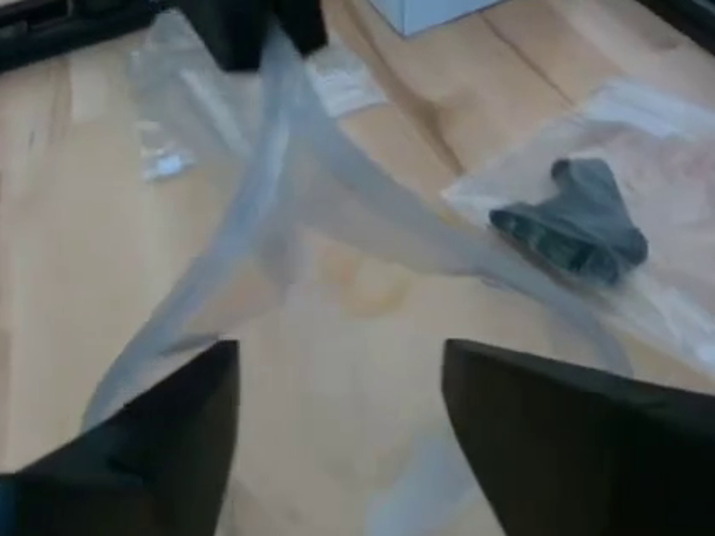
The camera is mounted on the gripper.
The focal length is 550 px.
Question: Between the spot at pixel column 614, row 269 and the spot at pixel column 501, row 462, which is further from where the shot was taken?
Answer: The spot at pixel column 614, row 269

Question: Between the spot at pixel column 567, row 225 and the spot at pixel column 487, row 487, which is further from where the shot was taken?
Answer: The spot at pixel column 567, row 225

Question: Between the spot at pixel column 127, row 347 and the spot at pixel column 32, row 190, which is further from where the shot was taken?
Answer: The spot at pixel column 32, row 190

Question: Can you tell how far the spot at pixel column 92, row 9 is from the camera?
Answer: Around 41.7cm

